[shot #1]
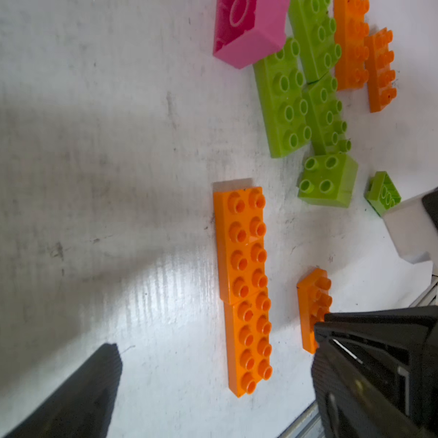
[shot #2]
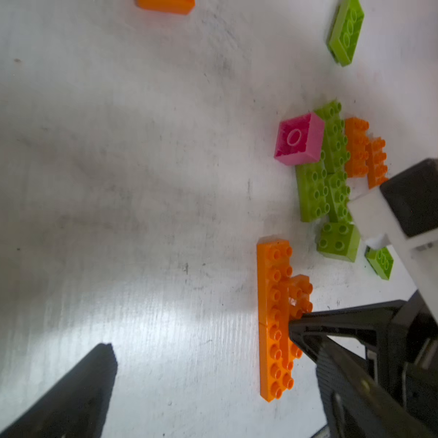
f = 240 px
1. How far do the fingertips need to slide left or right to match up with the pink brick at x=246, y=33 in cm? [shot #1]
Should be 1.3 centimeters to the right.
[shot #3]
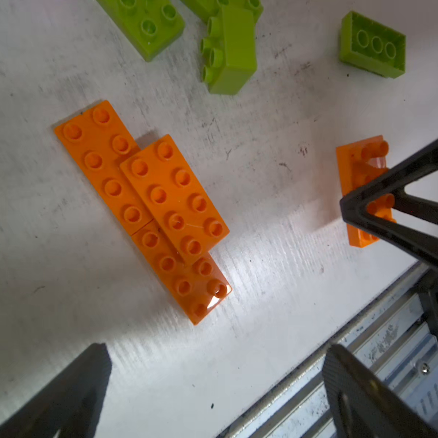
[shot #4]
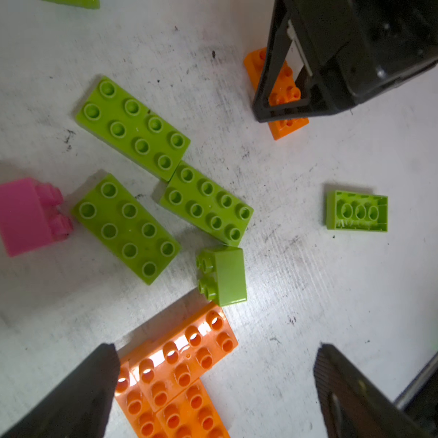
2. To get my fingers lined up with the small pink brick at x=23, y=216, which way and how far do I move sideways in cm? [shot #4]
Probably 9.0 centimeters to the left.
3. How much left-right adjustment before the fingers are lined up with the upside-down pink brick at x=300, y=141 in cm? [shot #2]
6.6 centimeters to the right, approximately.
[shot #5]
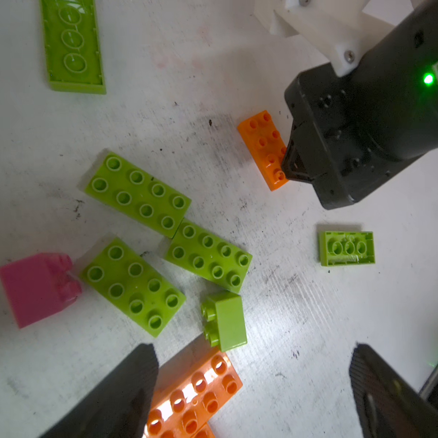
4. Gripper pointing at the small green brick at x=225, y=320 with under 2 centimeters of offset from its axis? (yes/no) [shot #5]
no
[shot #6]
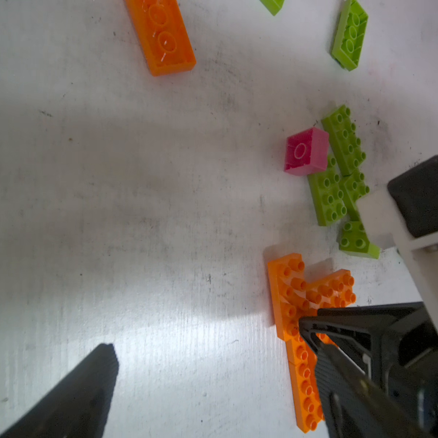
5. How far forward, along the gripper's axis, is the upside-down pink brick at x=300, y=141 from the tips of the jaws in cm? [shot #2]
13.6 centimeters or so.
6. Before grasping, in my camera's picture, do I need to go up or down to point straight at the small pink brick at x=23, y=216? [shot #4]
Up, as the camera sees it.
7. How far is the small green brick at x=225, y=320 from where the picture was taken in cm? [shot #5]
I'd say 16.5 centimeters.
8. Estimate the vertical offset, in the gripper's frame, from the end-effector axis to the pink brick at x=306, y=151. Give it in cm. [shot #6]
Should be 4.1 centimeters up.
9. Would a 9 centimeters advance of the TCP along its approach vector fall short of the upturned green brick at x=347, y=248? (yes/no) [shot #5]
yes
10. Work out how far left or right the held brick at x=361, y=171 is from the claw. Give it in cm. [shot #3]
That's 10.3 centimeters to the right.
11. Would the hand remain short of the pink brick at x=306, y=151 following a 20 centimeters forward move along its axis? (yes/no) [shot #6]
no
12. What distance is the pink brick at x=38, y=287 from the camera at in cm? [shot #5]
The depth is 12.7 centimeters.
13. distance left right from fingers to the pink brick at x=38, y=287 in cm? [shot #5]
Probably 11.2 centimeters to the left.
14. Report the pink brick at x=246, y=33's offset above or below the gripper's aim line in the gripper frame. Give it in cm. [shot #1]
Should be 10.8 centimeters up.
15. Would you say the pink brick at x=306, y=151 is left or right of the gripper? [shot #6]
It's right for the pink brick at x=306, y=151.
